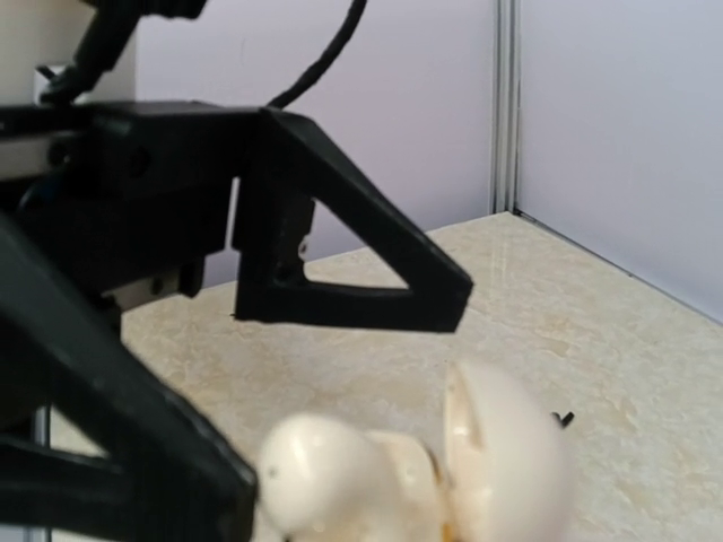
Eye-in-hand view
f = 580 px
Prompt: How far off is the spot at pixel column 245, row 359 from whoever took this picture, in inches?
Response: roughly 24.0 inches

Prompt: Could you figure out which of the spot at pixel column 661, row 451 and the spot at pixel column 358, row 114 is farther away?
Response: the spot at pixel column 358, row 114

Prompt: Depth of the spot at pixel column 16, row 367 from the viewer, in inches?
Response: roughly 2.6 inches

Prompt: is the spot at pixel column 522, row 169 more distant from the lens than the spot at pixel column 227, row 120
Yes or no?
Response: yes

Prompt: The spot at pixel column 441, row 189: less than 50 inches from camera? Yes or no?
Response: yes

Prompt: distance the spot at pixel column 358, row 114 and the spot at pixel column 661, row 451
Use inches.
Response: roughly 23.1 inches

